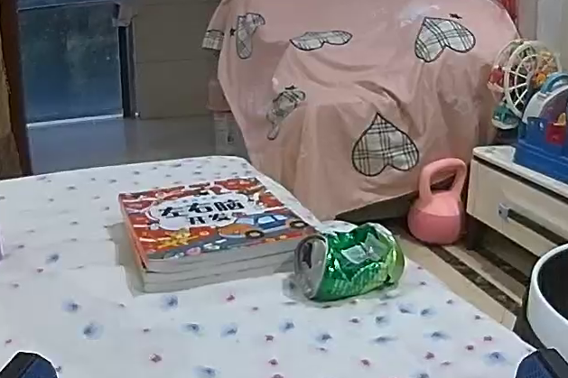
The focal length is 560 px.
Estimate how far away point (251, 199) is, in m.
0.594
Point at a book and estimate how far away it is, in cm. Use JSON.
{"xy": [209, 232], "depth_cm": 51.2}
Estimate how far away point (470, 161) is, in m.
1.683
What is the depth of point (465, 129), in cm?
166.6
